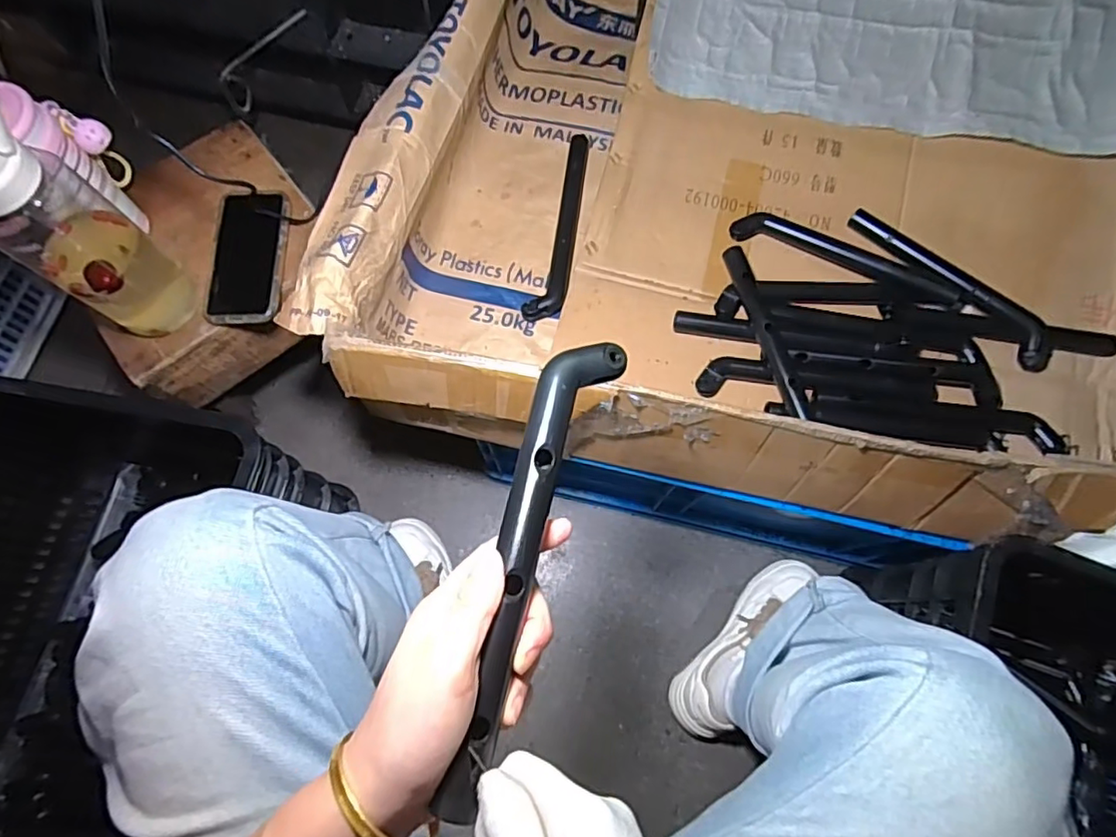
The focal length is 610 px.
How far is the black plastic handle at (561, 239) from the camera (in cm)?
71.4
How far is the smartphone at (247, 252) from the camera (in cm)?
68.3
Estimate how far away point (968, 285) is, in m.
0.647
